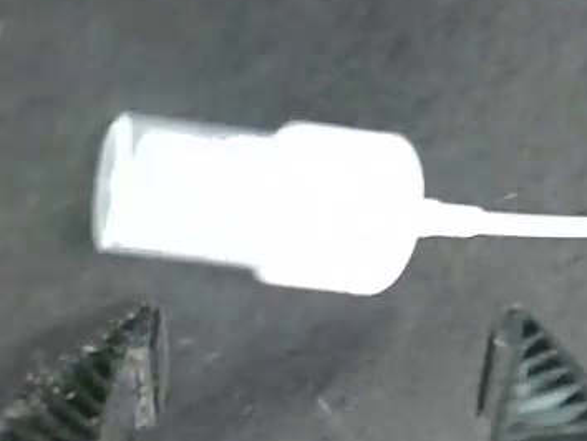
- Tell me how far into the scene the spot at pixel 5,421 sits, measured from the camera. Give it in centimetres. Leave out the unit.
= 9.6
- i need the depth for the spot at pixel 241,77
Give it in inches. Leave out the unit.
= 4.5
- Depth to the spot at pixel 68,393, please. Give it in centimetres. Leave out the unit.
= 10.3
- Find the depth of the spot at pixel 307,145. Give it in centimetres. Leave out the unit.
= 12.5
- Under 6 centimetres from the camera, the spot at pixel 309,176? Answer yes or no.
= no
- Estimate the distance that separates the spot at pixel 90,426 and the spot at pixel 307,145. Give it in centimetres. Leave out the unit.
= 5.7
